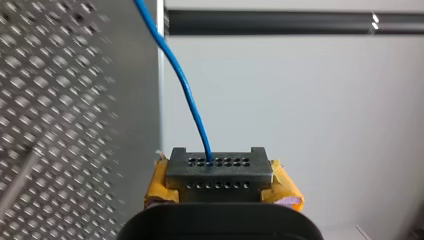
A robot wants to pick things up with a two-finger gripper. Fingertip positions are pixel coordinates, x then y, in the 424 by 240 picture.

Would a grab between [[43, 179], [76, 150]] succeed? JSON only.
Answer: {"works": false, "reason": "misses"}

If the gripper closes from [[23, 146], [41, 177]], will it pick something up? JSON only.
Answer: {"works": true}

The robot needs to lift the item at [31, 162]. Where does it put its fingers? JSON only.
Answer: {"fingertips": [[17, 159], [46, 166]]}

